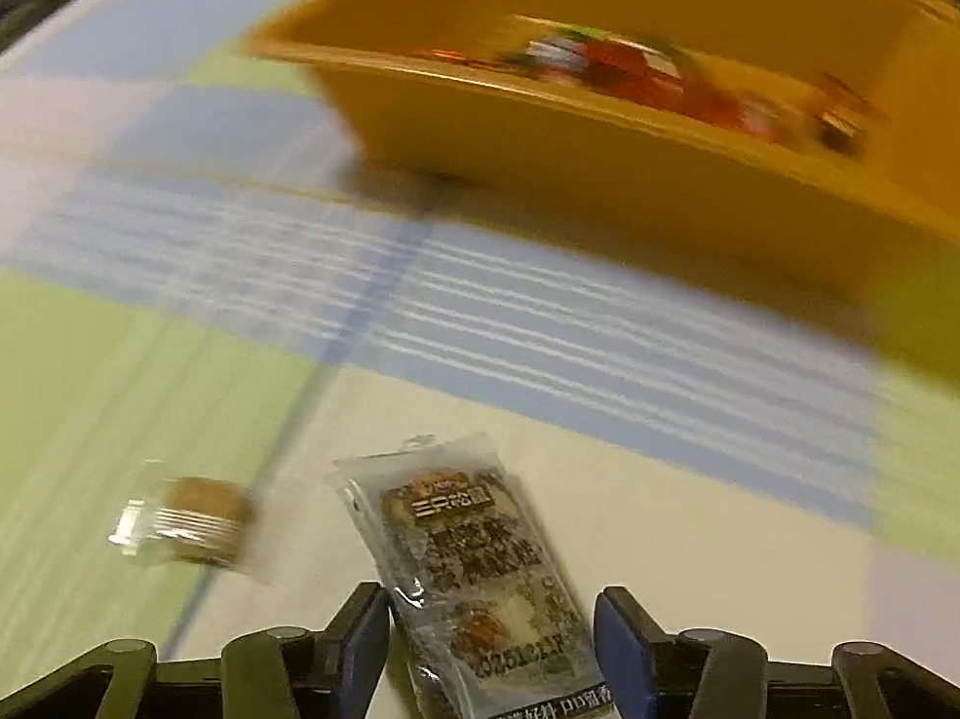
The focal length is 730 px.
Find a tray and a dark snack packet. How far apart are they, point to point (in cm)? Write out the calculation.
Tray: pixel (641, 171), depth ≈ 21.5 cm
Dark snack packet: pixel (483, 583), depth ≈ 13.6 cm
Offset across the image ≈ 11.9 cm
Depth offset = 21.5 - 13.6 = 7.9 cm
Distance = √(offset across the image² + depth offset²) = √(11.9² + 7.9²) = 14.3 cm
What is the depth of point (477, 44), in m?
0.338
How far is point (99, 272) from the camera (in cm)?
24.6
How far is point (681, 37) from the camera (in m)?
0.331
